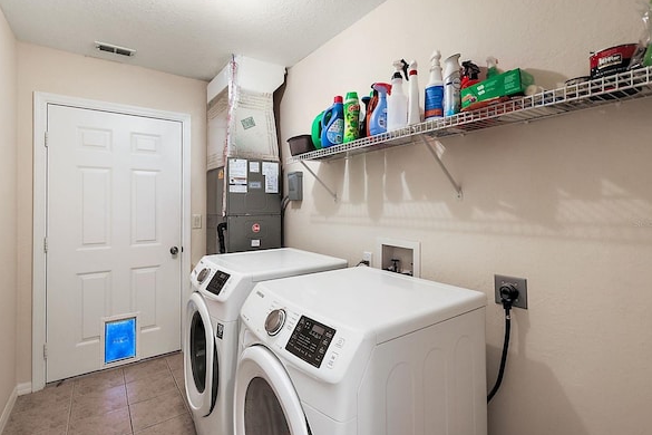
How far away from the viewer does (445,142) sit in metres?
1.49

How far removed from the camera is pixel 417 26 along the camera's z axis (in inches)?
64.0

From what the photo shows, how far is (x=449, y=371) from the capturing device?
1.02 m

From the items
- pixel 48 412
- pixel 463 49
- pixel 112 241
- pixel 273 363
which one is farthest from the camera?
pixel 112 241

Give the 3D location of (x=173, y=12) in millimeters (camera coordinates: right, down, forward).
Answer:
(-885, -1180, 1879)

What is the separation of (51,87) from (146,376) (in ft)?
7.24

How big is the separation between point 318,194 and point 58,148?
1903 mm

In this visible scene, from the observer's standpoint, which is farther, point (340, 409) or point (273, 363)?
point (273, 363)

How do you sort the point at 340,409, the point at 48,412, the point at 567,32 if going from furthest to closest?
the point at 48,412
the point at 567,32
the point at 340,409

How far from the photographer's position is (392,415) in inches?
33.0

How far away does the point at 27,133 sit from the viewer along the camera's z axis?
221 cm

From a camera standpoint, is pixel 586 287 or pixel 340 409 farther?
pixel 586 287

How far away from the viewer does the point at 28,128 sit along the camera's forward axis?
7.25 feet

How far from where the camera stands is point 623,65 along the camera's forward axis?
87 cm

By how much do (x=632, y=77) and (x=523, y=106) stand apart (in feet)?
0.83

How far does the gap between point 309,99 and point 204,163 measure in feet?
3.81

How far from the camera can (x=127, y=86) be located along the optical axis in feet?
8.40

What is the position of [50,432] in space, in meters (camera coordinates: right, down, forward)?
(-1.57, 1.22, 1.79)

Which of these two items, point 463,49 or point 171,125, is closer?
point 463,49

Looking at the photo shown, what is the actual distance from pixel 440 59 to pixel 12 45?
2.65 m

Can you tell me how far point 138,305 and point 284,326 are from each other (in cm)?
217

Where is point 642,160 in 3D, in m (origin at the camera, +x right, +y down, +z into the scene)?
(0.92, -0.17, 0.98)

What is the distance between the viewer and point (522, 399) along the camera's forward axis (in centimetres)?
124
